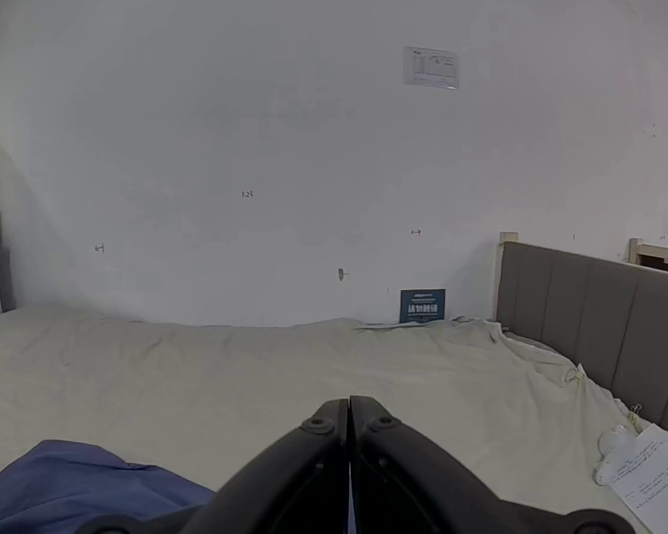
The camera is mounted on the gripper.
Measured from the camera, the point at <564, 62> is 111.5 centimeters away.
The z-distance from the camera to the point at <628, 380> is 49.6 centimeters.
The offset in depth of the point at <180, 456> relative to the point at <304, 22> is -59.1 centimeters.
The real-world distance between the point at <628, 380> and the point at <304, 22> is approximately 149.4 centimeters.
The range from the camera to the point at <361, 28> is 108.9 centimeters.
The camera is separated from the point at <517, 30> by 109.1 centimeters.
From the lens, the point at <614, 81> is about 112.6 centimeters away.
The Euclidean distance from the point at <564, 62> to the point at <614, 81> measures 35.0 centimeters.
